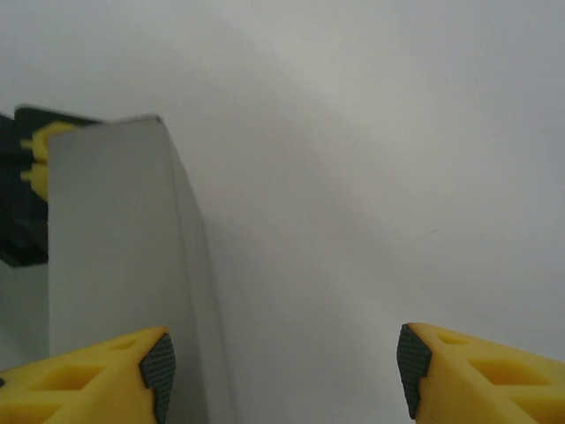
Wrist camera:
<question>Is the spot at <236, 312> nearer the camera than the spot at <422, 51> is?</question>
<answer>Yes.</answer>
